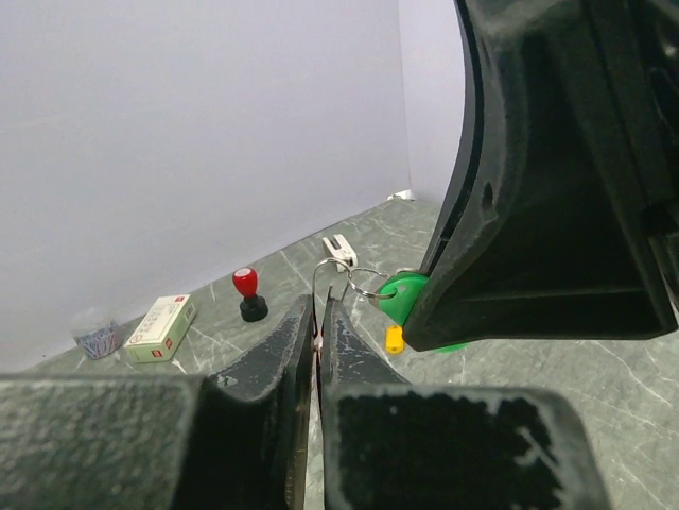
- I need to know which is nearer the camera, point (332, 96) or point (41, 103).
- point (41, 103)
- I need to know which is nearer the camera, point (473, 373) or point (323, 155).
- point (473, 373)
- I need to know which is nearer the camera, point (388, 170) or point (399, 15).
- point (399, 15)
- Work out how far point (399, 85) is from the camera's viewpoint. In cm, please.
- 90.2 cm
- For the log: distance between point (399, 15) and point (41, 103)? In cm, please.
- 66.3 cm
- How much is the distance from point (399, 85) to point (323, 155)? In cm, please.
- 24.2 cm
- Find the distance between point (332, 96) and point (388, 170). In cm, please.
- 23.2 cm
